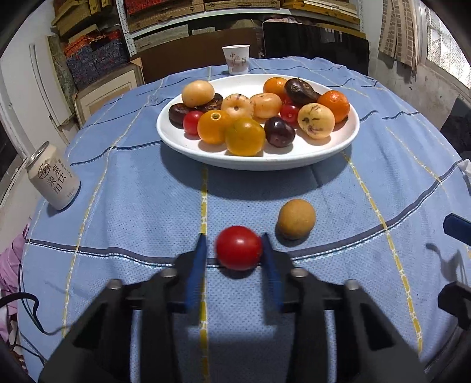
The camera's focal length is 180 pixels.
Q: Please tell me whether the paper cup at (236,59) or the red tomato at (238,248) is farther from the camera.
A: paper cup
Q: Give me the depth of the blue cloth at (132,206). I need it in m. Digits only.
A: 0.161
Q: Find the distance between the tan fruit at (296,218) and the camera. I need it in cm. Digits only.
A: 11.3
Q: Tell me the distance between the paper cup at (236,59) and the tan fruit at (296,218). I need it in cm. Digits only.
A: 44.2
